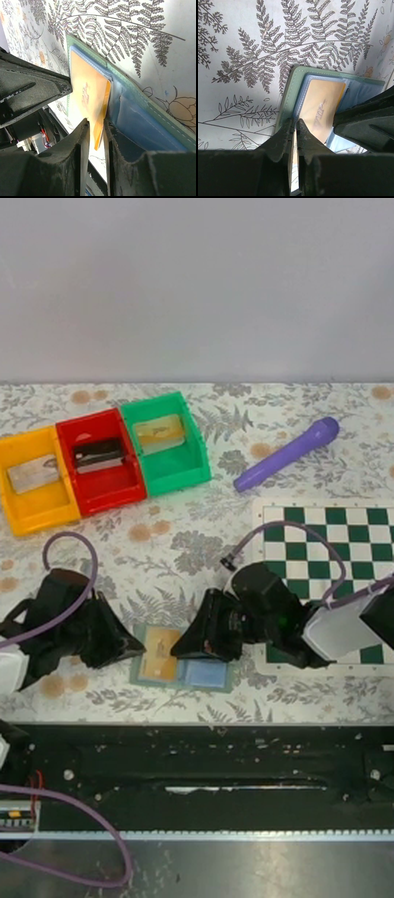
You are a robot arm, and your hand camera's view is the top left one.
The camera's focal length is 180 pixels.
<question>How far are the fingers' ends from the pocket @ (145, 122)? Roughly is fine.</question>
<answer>2 inches.</answer>
